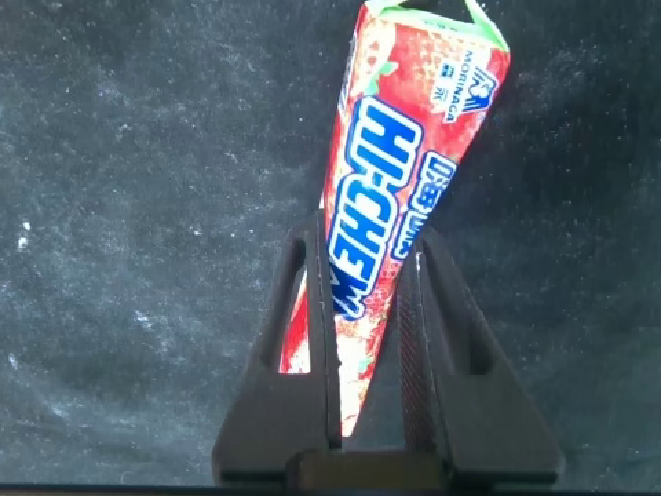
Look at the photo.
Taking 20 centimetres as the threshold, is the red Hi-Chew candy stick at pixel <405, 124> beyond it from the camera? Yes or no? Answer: No.
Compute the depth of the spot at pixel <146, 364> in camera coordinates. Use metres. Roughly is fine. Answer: 0.15
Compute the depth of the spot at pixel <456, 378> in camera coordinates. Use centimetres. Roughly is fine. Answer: 8
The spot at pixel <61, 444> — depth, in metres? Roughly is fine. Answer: 0.18
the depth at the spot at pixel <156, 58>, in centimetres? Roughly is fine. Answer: 10
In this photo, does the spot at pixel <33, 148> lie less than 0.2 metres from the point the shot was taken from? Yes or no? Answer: Yes.
